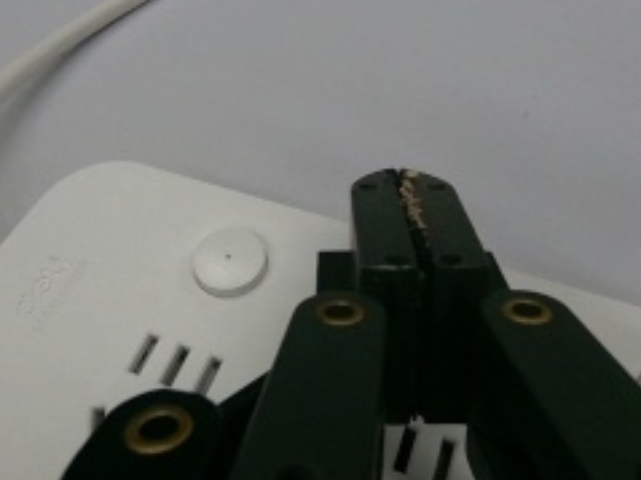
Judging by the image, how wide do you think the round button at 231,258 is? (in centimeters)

approximately 1.4 centimetres

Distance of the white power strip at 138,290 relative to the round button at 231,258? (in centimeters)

approximately 1.9 centimetres

